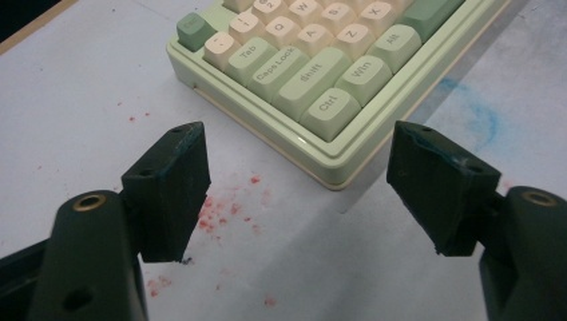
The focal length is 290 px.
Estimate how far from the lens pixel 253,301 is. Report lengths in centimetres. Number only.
12.2
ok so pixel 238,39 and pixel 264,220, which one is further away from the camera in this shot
pixel 238,39
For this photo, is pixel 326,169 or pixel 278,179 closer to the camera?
pixel 326,169
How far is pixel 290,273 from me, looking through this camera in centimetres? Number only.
12.4
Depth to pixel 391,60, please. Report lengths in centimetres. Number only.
13.3
